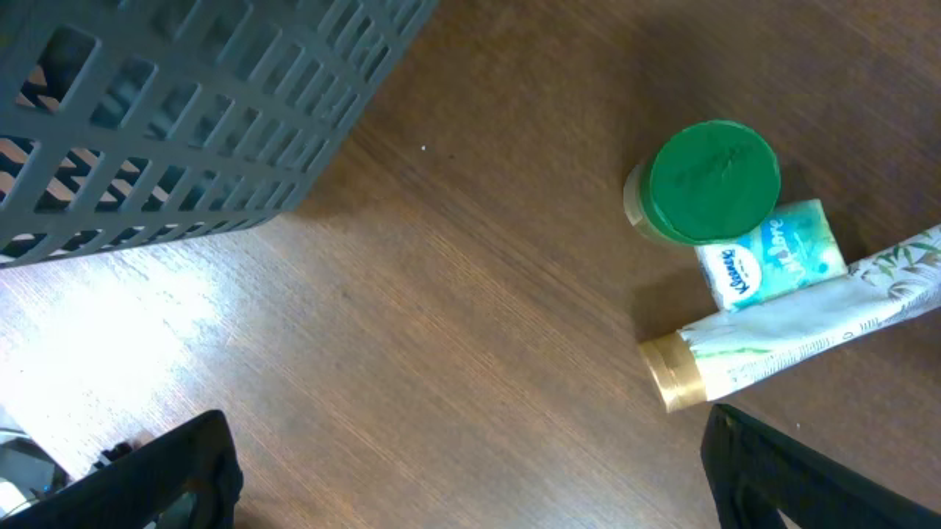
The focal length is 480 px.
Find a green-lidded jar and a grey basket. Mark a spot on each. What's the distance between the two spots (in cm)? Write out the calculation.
Green-lidded jar: at (700, 191), depth ≈ 25.1 cm
Grey basket: at (184, 102), depth ≈ 18.8 cm
Difference across the image ≈ 23.6 cm
Depth difference = 25.1 − 18.8 = 6.3 cm
Distance = √(difference across the image² + depth difference²) = √(23.6² + 6.3²) = 24.4 cm
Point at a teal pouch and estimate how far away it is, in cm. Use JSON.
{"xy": [782, 257], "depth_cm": 29.7}
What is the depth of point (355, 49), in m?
0.268
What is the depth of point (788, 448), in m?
0.076
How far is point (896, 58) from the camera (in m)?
0.312
